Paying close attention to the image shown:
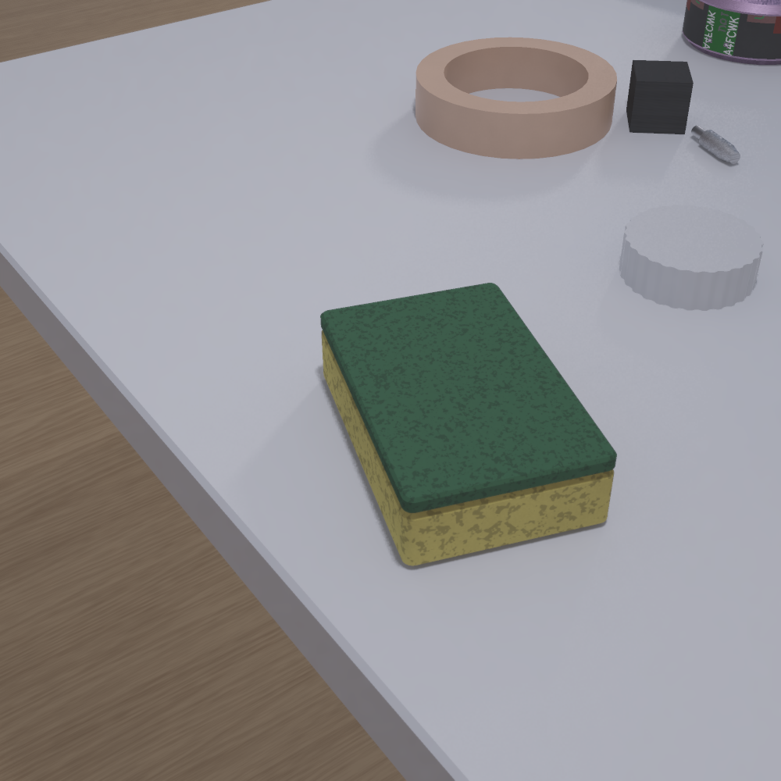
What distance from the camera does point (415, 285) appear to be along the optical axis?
460 millimetres

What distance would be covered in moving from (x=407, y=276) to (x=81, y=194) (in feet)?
0.566

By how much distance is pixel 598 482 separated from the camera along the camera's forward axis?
0.333m

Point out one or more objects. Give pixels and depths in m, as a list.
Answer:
- cube (659, 97): 0.563 m
- sponge (463, 423): 0.342 m

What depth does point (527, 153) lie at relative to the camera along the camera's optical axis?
0.551 meters

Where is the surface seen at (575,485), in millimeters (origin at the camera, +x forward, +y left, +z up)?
(331, -56, -29)

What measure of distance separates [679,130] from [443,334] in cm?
26.1

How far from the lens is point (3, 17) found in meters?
2.938

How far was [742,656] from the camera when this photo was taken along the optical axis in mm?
306

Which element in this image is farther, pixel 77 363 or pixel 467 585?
pixel 77 363

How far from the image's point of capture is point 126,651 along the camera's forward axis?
125.1 centimetres

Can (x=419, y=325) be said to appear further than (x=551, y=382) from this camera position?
Yes

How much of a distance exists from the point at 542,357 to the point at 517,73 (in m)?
0.301

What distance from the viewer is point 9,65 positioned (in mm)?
659

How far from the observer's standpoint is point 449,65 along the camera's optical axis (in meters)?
0.594

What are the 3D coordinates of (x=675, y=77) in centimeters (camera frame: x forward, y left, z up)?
(56.2, -14.5, 16.0)

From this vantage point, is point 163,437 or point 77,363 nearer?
point 163,437

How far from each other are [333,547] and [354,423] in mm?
46
